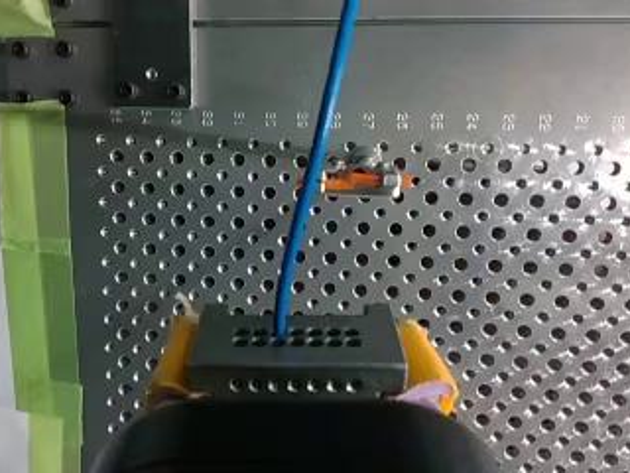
**Question:** Pixel column 382, row 58 closer than pixel column 10, row 355? Reply YES or NO.
**Answer:** YES.

**Question:** What's the distance from my viewpoint to the perforated metal worktop at column 558, row 296?
**Answer:** 36.6 cm.

**Question:** What's the camera depth reading for pixel column 396, row 278?
**Answer:** 37.4 cm.

